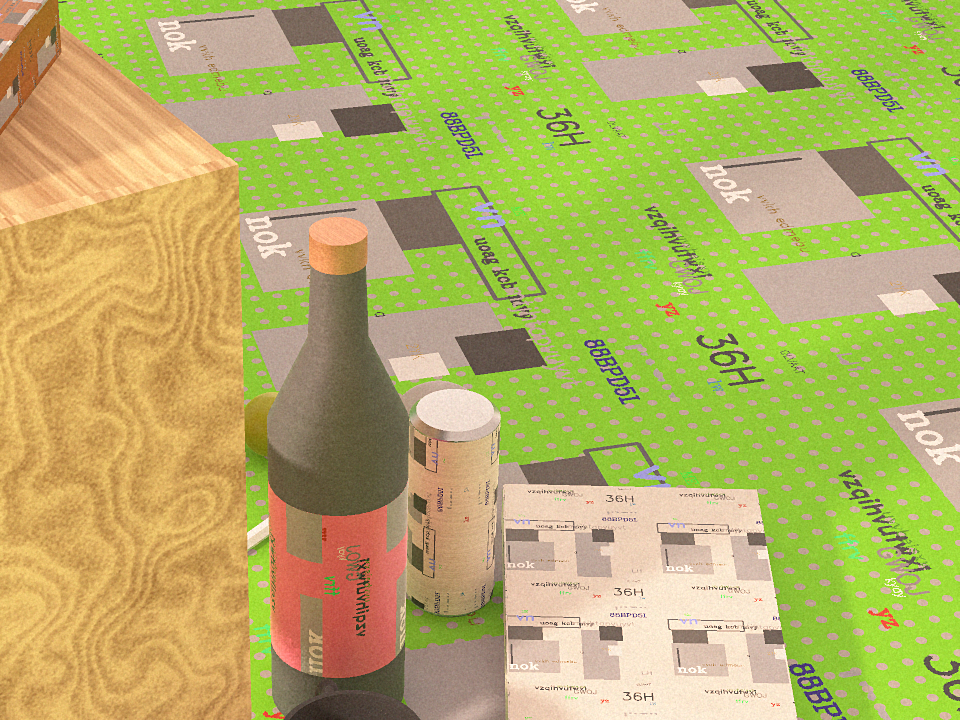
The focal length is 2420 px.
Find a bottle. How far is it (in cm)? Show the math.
Position in the image: (337, 492)
Edges: (268, 467), (407, 467)
Span in the image = 407 - 268 = 139 px
Physical span ~ 7.4 cm
Depth = focal length * physical span / span in the image = 2420 * 7.4 / 139 = 128.8 cm
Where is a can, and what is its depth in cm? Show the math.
Position in the image: (452, 502)
Edges: (451, 616), (455, 389)
Span in the image = sqrt((455 - 451)**2 + (616 - 389)**2) = 227 px
Physical span ~ 13.9 cm
Depth = focal length * physical span / span in the image = 2420 * 13.9 / 227 = 148.2 cm
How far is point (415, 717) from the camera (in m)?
1.26
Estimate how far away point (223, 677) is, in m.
1.23
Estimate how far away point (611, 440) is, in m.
1.62
